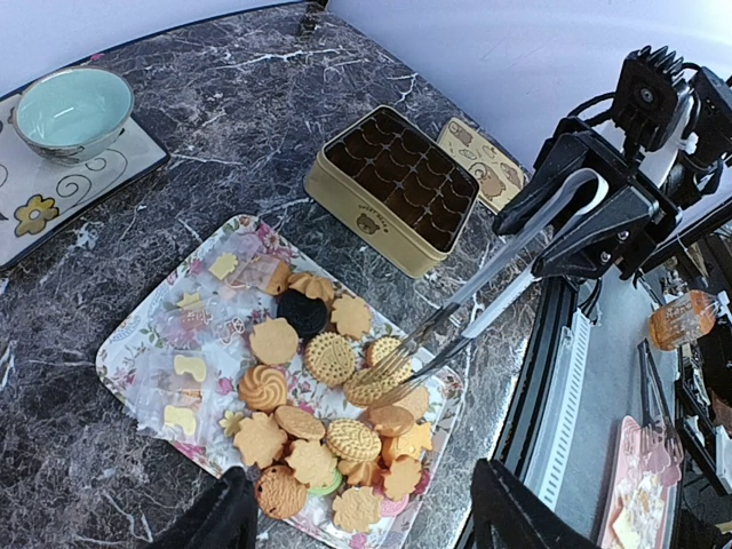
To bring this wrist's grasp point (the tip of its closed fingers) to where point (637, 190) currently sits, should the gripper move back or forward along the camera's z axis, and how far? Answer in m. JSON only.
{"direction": "forward", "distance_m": 0.088}

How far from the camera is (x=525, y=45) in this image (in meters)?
0.66

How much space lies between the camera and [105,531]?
0.666 ft

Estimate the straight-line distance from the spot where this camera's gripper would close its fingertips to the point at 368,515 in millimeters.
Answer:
237

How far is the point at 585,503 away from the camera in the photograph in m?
0.41

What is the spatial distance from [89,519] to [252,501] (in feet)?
0.80

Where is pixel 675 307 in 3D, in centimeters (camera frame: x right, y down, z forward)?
(71.6, 6.9, 67.8)

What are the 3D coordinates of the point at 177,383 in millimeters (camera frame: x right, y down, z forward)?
(-138, 83, 275)

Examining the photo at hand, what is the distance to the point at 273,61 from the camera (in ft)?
1.79

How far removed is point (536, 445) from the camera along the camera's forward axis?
41.8cm

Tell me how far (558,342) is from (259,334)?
17.41 inches

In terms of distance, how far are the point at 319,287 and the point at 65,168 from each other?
284mm

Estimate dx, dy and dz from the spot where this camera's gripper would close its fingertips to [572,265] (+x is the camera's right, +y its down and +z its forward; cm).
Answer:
(12.0, -6.0, 10.7)

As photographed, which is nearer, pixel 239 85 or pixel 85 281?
pixel 85 281

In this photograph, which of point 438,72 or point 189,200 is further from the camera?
point 438,72

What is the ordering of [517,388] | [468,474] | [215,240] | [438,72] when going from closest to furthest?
[468,474]
[215,240]
[517,388]
[438,72]

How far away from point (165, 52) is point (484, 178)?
543mm

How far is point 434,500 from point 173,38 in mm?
689

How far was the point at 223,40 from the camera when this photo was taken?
52.1cm

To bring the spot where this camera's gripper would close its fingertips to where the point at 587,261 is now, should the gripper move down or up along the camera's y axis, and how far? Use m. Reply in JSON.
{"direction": "up", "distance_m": 0.063}

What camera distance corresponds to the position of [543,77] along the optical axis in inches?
26.81

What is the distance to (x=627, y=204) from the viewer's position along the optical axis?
0.18 m

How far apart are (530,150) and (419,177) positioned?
0.48 metres

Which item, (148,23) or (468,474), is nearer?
(468,474)

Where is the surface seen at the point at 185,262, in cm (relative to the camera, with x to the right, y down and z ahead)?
(-14.8, -1.2, 32.0)

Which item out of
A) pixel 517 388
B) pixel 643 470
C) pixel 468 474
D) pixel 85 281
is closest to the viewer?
pixel 468 474

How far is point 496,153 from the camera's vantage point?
69.6cm
